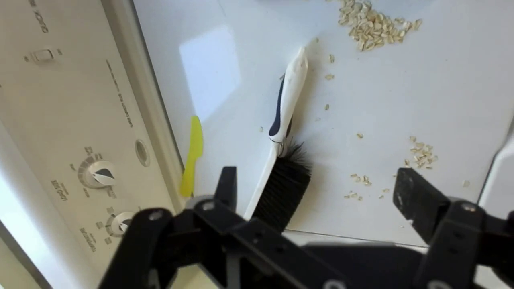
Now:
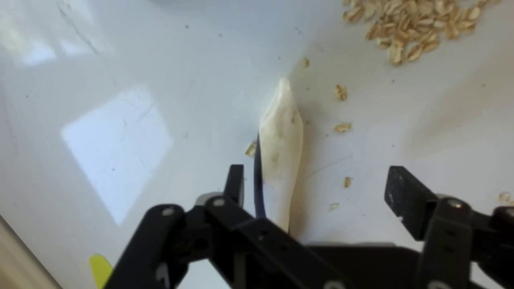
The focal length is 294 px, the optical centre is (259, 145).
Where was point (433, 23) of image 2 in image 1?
[380, 34]
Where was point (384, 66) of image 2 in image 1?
[355, 50]
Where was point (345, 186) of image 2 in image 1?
[325, 109]
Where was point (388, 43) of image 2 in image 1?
[358, 39]
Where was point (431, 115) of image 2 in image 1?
[375, 81]
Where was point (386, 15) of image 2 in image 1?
[358, 25]
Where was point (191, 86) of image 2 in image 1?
[262, 40]
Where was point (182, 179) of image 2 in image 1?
[247, 85]
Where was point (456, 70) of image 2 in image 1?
[391, 60]
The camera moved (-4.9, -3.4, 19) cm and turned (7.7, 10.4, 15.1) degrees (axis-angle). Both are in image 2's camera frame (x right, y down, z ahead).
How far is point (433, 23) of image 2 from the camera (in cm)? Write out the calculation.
In image 1: (380, 34)
Lens distortion: small
Corrected for the turn = (380, 34) rotated by (-7.7, -10.4, -15.1) degrees = (293, 63)
Parallax in x = 293 - 433 = -140 px
Pixels from centre = 293 - 259 = 34 px
Depth = (focal length * move right - pixels from centre * move ahead) / parallax = (294 * (-4.9) - 34 * 19) / (-140) = (-1440.6 - 646) / (-140) = -2086.6 / (-140) = 14.9 cm
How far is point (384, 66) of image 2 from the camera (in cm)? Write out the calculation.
In image 1: (355, 50)
Lens distortion: small
Corrected for the turn = (355, 50) rotated by (-7.7, -10.4, -15.1) degrees = (276, 81)
Parallax in x = 276 - 384 = -108 px
Pixels from centre = 276 - 259 = 17 px
Depth = (focal length * move right - pixels from centre * move ahead) / parallax = (294 * (-4.9) - 17 * 19) / (-108) = (-1440.6 - 323) / (-108) = -1763.6 / (-108) = 16.3 cm
